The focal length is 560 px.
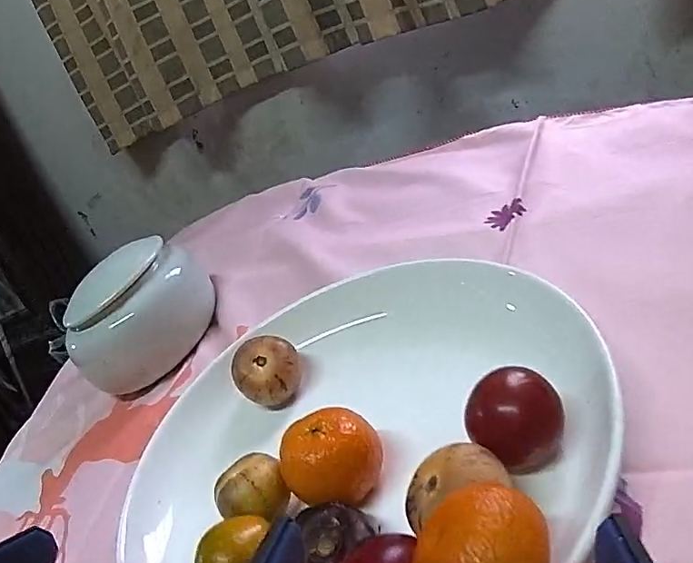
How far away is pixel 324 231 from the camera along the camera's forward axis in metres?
0.478

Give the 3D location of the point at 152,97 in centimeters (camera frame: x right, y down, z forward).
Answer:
(-37.2, -35.2, 97.2)

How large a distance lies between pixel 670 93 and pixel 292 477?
0.864 m

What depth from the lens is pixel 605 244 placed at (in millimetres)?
301

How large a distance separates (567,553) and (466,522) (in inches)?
1.54

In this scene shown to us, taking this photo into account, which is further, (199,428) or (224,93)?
(224,93)

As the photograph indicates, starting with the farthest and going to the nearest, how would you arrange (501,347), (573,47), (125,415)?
1. (573,47)
2. (125,415)
3. (501,347)

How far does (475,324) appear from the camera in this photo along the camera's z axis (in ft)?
0.930

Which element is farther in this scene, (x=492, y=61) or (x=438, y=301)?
(x=492, y=61)

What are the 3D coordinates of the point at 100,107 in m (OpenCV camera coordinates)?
(-0.533, -0.384, 1.076)

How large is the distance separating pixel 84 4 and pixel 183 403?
102.9 cm

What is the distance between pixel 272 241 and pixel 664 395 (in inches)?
14.47

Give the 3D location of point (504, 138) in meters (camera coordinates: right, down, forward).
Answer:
(0.131, -0.128, 0.462)

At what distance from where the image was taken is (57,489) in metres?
0.381

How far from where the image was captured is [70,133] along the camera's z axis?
125.5cm

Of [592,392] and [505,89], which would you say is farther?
[505,89]

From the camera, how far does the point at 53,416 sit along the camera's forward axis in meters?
0.469

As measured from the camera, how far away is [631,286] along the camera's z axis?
26.6cm

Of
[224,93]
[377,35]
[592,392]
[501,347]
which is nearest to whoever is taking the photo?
[592,392]

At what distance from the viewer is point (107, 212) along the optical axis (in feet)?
4.495

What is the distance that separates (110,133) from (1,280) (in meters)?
0.555

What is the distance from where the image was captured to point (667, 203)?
303mm

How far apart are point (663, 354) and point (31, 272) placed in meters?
1.452
